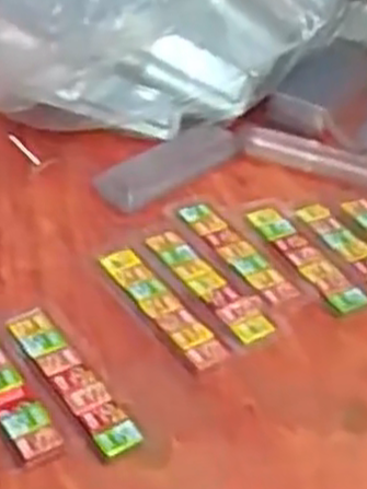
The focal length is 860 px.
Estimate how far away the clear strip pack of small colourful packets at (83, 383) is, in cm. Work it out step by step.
Edges: (22, 313), (127, 452)
True size: about 10.4 cm
Size in pixels = sqrt((127 - 22)^2 + (452 - 313)^2) = 174 px
Distance from the camera = focal length * true size / size in pixels = 860 * 10.4 / 174 = 51.4 cm
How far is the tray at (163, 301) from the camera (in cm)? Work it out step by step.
Edges: (110, 252), (217, 364)
True size: about 10.3 cm
Size in pixels = sqrt((217 - 110)^2 + (364 - 252)^2) = 155 px
Distance from the camera = focal length * true size / size in pixels = 860 * 10.3 / 155 = 57.1 cm
